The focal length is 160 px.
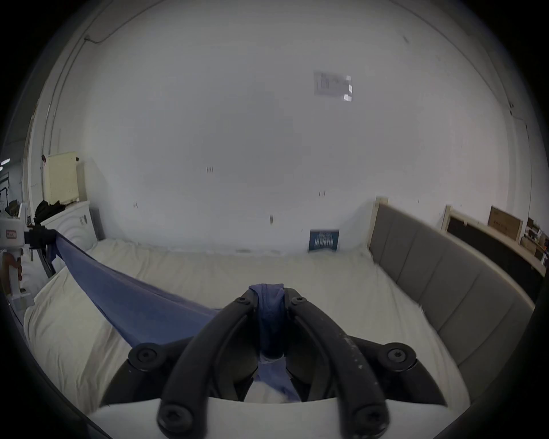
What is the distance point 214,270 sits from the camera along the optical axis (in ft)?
2.328

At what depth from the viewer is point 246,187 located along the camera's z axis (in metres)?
0.845

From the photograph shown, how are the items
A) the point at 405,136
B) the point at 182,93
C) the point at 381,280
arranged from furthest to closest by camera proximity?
the point at 405,136 > the point at 182,93 > the point at 381,280

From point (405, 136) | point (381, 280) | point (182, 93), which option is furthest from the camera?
point (405, 136)

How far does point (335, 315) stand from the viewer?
1.473ft

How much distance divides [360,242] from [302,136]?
719 millimetres

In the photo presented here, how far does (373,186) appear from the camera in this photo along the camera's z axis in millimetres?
828

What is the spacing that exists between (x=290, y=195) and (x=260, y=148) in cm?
29.5

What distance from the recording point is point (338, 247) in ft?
3.109

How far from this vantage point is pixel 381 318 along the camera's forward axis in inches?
15.57

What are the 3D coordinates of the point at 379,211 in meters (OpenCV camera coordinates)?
(0.565, -0.047, 0.761)

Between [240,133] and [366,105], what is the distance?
0.738m

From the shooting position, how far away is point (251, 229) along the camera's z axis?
92.0 cm

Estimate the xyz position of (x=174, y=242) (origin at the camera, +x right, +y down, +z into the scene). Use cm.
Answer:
(-67.6, 15.3, 95.4)

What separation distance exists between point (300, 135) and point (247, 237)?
0.638 m

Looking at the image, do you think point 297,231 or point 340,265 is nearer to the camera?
point 340,265

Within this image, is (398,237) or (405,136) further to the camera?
(405,136)

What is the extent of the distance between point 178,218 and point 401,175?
4.690 feet

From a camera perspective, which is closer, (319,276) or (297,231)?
(319,276)

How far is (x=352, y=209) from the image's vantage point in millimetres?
875

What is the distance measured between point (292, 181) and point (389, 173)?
0.607 m

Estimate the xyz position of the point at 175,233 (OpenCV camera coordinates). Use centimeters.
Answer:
(-64.3, 8.5, 93.2)

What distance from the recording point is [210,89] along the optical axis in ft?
2.185
